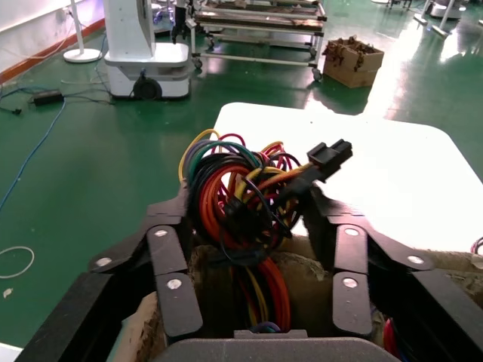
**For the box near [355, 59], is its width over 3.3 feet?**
no

